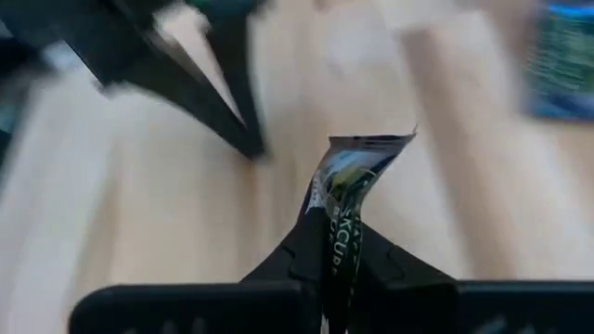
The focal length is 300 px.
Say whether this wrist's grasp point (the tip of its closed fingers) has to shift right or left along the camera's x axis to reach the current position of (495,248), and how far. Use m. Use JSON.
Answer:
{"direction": "right", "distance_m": 0.064}

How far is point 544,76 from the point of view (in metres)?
0.130

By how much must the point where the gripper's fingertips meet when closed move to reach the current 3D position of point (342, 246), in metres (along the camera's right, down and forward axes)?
(0.001, 0.003, -0.027)

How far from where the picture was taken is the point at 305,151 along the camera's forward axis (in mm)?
162

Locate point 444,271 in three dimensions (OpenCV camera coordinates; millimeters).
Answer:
(56, 40, 118)

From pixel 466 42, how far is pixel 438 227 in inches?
3.87

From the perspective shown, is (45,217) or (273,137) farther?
(45,217)

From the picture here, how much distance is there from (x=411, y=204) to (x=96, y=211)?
0.201 metres

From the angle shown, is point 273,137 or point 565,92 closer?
point 565,92

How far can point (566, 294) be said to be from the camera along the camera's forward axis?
0.115ft

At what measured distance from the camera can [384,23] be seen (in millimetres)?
178

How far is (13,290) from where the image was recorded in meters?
0.202

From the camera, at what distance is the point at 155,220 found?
0.180 metres

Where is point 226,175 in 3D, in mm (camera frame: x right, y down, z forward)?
(-44, 4, 175)

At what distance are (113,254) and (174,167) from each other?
0.208 ft

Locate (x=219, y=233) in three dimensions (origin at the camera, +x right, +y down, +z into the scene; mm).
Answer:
(-44, 35, 161)

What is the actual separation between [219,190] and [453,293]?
0.496ft

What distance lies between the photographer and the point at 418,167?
0.450ft

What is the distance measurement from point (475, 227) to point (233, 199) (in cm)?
11.7

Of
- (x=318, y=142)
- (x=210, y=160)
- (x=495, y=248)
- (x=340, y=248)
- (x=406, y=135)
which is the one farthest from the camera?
(x=210, y=160)

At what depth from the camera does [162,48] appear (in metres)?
0.128

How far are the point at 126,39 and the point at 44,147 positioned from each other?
20.9 centimetres

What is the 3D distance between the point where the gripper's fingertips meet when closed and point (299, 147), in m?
0.064

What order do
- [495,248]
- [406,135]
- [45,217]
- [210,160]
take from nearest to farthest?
[495,248], [406,135], [210,160], [45,217]

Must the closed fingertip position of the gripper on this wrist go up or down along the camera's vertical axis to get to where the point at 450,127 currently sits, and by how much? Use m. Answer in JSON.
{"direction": "up", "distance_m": 0.038}

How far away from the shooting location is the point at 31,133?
0.907 feet
